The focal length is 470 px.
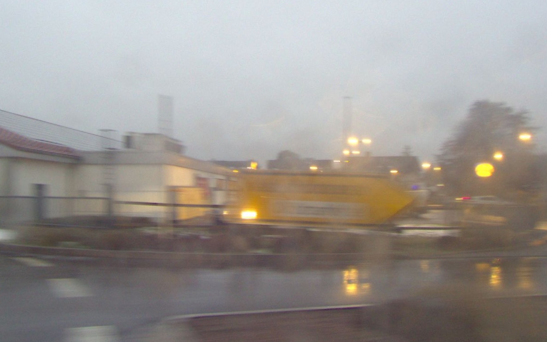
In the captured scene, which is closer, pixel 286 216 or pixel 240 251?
pixel 286 216

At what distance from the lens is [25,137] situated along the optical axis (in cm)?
2504

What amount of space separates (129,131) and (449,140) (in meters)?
28.6

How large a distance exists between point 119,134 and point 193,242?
20.6 meters

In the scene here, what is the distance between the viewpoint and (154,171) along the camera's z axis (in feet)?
85.5

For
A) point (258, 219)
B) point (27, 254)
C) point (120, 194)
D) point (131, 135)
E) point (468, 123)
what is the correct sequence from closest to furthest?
point (468, 123), point (258, 219), point (27, 254), point (120, 194), point (131, 135)

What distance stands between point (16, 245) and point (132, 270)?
3138 mm

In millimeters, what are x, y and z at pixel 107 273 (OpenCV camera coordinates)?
(-3985, 2363, 10751)

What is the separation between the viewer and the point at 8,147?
20.4m

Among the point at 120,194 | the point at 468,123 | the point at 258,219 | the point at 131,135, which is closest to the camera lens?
the point at 468,123

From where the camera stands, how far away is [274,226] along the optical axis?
4.44 m

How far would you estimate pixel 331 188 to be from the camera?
441 cm

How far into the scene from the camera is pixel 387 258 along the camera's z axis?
464 inches

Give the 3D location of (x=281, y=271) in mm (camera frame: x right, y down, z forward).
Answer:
(171, 2362, 11469)

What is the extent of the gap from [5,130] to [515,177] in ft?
144

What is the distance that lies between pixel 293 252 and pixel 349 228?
7.47m

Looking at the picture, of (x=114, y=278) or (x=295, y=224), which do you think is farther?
(x=114, y=278)

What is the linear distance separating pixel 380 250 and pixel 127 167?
17589 millimetres

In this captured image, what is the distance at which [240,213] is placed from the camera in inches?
177

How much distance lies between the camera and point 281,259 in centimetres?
1082

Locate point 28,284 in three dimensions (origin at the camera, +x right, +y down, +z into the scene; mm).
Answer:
(-12179, 5400, 21812)

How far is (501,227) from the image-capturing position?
15.4 metres

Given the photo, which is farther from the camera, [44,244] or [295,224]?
[44,244]
